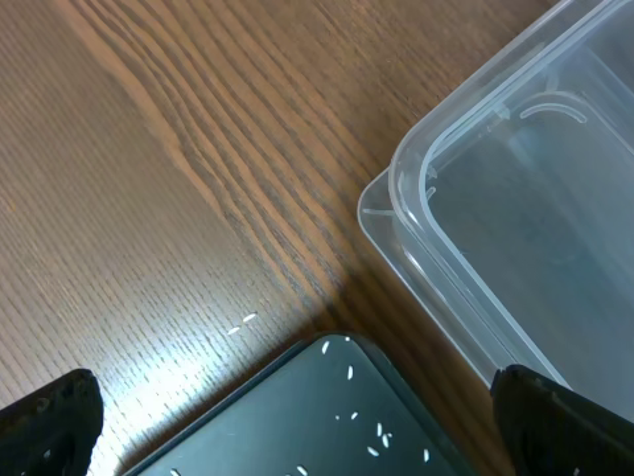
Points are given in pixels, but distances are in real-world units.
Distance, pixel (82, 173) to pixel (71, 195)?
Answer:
1.3 cm.
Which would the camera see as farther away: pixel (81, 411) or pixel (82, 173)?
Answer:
Pixel (82, 173).
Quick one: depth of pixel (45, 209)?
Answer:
22.6 cm.
